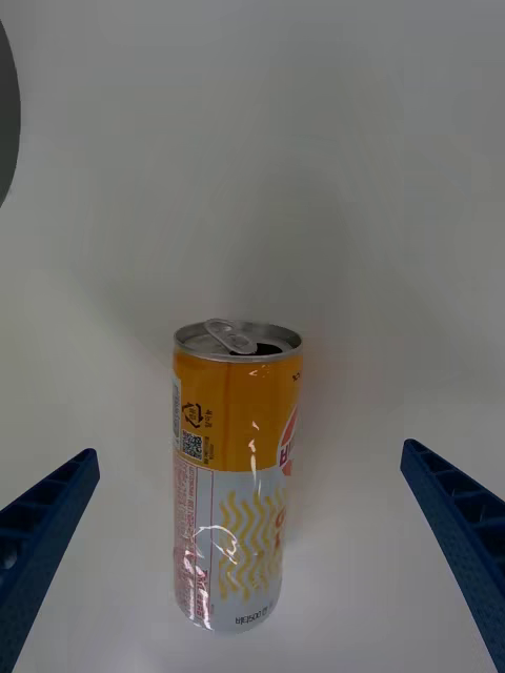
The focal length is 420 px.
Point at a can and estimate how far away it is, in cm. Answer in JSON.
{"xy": [236, 405], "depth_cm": 14.9}
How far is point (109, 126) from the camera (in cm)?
19.5
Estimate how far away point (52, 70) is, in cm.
19.9
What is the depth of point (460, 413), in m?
0.171
